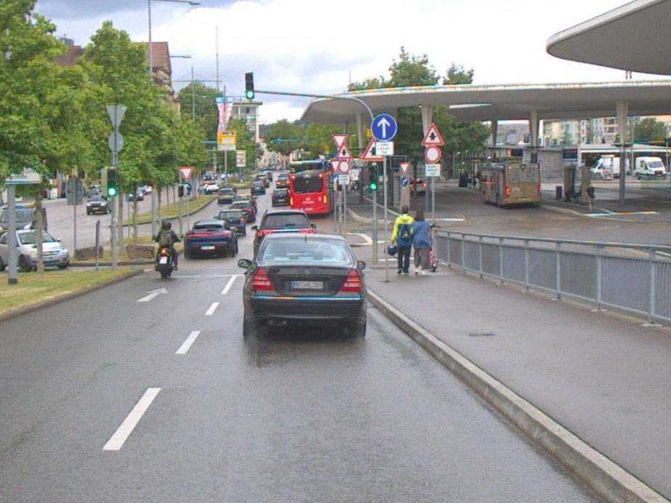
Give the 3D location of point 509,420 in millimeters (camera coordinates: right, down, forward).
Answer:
(1393, 1288, 9451)

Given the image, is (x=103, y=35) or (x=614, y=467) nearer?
(x=614, y=467)

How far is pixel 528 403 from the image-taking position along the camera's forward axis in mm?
9254

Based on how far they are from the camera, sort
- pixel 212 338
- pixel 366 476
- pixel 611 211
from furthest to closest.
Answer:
pixel 611 211 → pixel 212 338 → pixel 366 476

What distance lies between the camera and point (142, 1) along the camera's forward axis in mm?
60914

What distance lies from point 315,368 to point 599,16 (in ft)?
86.0

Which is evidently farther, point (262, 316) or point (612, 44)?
point (612, 44)

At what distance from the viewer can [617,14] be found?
34.4 metres

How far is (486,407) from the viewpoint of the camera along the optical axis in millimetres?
10191

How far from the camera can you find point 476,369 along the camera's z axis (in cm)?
1136

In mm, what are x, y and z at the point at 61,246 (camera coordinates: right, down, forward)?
(-9806, -190, 41513)

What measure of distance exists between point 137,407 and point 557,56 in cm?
3929

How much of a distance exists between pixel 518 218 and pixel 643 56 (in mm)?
31753

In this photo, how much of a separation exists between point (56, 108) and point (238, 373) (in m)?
21.1

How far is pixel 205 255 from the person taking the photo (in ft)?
146

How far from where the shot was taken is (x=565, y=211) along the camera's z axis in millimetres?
77495

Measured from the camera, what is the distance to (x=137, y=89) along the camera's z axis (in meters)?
43.7

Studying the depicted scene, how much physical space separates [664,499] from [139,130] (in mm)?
40231

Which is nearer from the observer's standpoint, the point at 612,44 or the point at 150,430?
the point at 150,430

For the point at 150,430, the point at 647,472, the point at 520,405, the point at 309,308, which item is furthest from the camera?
the point at 309,308

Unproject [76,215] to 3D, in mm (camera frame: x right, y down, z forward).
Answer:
(-10231, -1373, 45741)

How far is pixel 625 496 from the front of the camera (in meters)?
6.43

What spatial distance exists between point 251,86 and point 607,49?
12.7 meters
